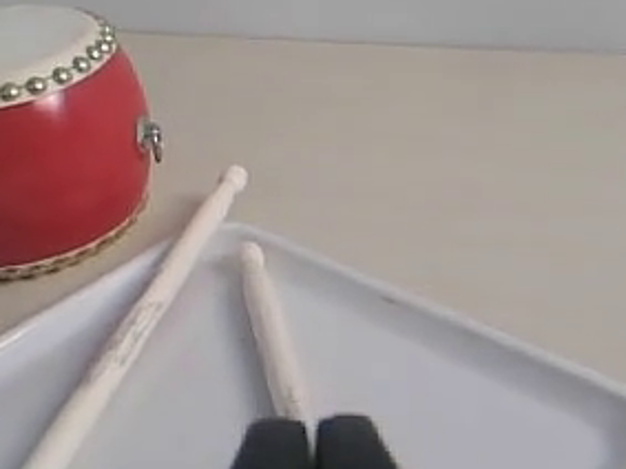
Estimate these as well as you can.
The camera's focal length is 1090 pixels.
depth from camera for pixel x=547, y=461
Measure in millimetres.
391 millimetres

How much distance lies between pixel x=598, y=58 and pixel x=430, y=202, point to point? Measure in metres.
0.206 metres

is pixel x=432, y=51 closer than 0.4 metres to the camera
no

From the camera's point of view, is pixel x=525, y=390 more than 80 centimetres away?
no

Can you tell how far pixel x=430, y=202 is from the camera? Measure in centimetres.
55.5 centimetres

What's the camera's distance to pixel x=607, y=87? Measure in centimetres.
65.2 centimetres

